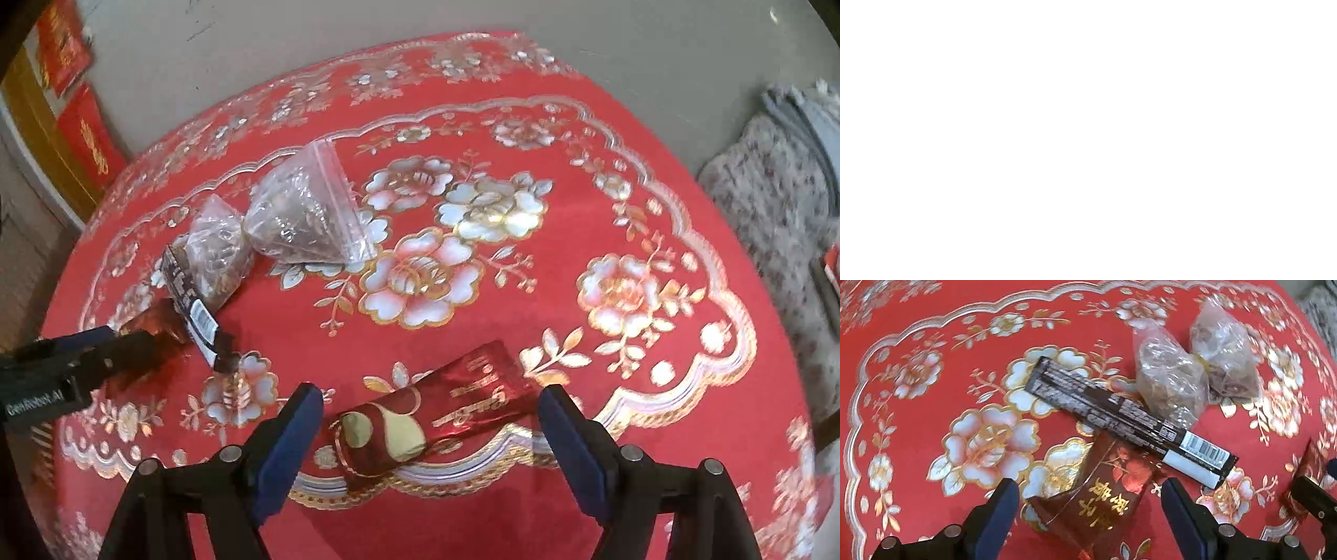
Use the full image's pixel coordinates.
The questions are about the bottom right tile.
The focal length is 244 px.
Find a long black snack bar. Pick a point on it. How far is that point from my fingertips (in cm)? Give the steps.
Where the fingertips would meet: at (1089, 481), depth ≈ 13.1 cm
Long black snack bar: at (1124, 418), depth ≈ 14.2 cm
Forward = object depth - fingertip depth = 14.2 - 13.1 = 1.1 cm
Right of the fingertips ≈ 2.1 cm
Down from the fingertips ≈ -3.4 cm
Straight-line distance = √(forward² + right² + down²) = √(1.1² + 2.1² + (-3.4)²) = 4.1 cm
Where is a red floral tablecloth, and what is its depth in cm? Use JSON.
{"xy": [904, 435], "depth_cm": 13.8}
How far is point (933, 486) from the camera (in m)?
0.128
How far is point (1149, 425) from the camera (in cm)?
14.0
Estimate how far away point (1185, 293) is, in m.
0.225
